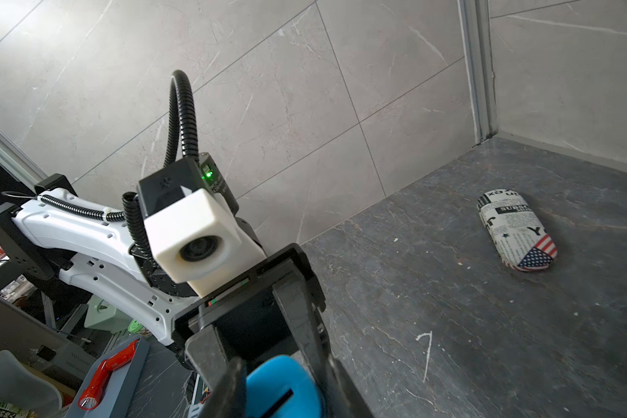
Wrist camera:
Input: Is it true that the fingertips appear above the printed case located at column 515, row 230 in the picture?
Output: no
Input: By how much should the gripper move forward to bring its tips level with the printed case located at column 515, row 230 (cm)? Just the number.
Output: 26.8
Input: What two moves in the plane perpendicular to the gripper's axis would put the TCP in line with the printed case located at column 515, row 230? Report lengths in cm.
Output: right: 33.0, then down: 8.3
